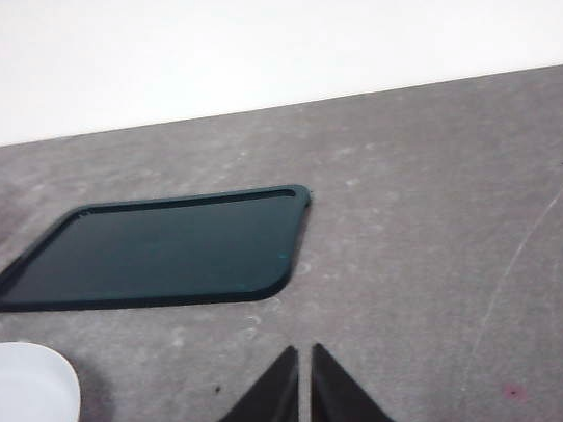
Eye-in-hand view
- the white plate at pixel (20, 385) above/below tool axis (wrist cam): 5 inches down.
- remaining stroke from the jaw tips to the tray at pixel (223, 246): 10 inches.
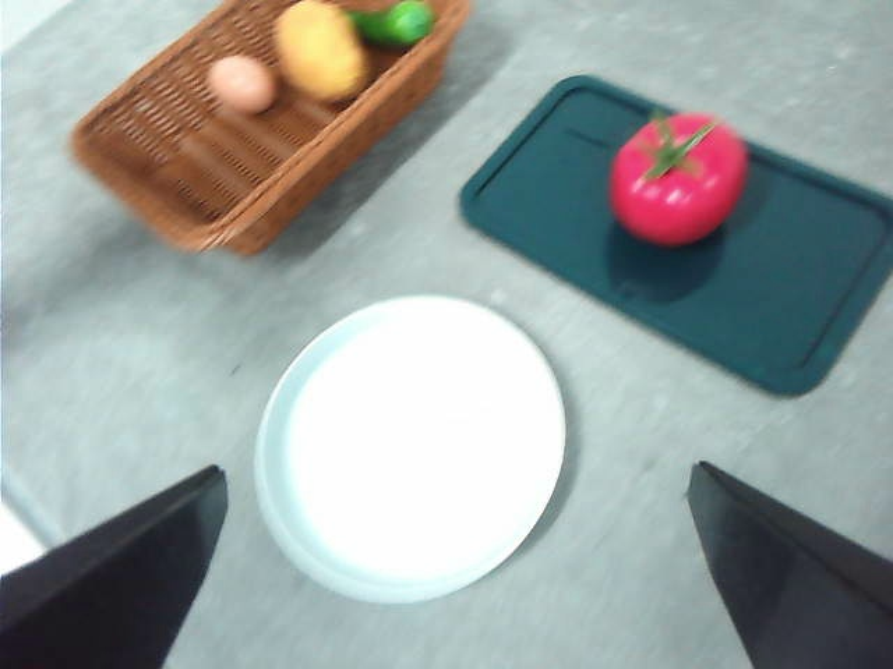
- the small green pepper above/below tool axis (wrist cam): 4 inches up.
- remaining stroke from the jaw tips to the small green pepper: 16 inches.
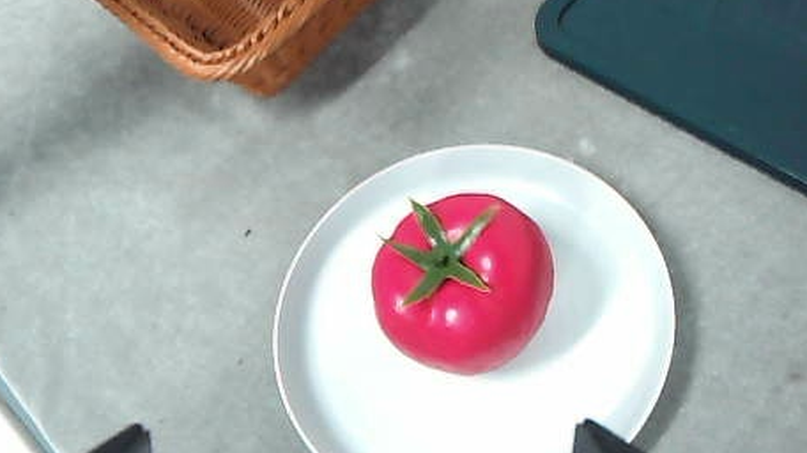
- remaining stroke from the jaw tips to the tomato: 8 inches.
